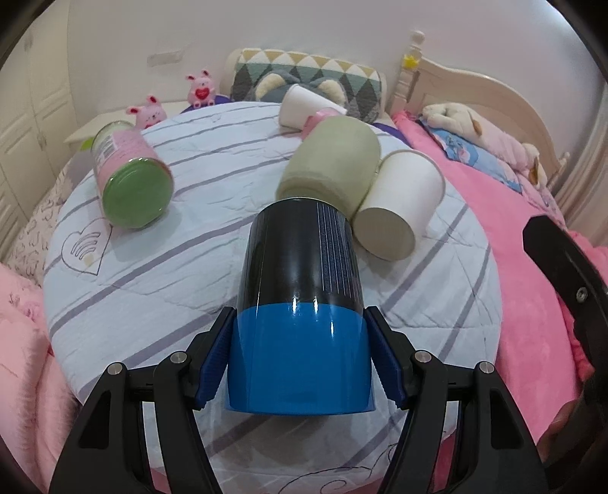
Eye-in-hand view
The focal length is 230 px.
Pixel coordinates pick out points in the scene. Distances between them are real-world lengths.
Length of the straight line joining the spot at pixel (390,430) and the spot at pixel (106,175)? 26.1 cm
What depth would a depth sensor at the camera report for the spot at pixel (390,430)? 10.2 cm
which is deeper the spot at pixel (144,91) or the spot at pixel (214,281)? The spot at pixel (144,91)
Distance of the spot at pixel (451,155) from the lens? 76.8 cm
